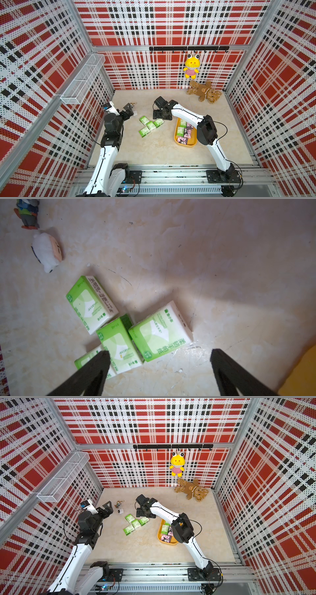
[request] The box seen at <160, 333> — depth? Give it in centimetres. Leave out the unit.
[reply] 14.1
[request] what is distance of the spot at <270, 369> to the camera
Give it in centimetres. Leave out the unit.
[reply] 13.9
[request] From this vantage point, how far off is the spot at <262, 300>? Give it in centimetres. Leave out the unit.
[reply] 13.1
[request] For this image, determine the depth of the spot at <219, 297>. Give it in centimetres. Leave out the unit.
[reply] 14.4
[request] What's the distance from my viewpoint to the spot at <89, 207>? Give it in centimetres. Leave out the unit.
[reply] 17.6
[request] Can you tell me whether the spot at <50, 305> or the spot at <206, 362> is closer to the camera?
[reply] spot at <206, 362>
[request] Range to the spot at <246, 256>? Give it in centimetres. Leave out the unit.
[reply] 13.1
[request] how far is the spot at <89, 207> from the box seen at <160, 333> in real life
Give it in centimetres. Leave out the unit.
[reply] 21.4
